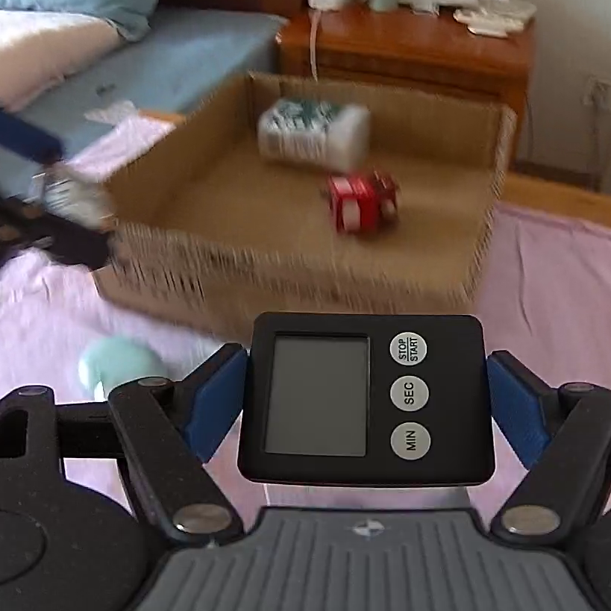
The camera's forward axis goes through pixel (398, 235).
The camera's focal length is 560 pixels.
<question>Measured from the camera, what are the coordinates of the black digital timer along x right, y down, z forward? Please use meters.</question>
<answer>[0.003, 0.037, 0.116]</answer>
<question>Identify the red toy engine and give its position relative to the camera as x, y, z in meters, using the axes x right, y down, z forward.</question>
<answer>[-0.006, -0.018, 0.385]</answer>
